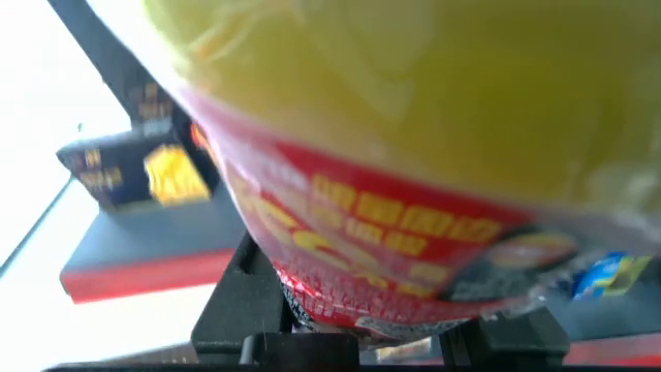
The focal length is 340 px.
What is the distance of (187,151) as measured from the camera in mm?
380

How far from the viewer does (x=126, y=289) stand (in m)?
0.394

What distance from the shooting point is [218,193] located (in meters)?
0.431

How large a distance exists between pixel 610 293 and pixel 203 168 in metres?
0.760

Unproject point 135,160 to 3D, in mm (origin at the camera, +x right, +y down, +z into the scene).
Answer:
(-224, -33, 387)

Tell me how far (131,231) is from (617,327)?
2.647 ft

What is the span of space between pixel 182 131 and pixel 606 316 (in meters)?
0.775

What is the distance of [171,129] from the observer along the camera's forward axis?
36.2 centimetres

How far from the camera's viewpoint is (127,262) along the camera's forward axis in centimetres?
38.2

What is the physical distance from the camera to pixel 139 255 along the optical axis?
38.4cm

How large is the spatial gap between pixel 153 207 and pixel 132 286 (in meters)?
0.100

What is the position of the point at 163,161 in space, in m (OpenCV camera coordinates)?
(-0.191, -0.032, 0.388)

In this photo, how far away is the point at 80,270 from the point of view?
38.6cm

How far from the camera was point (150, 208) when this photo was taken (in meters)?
0.433
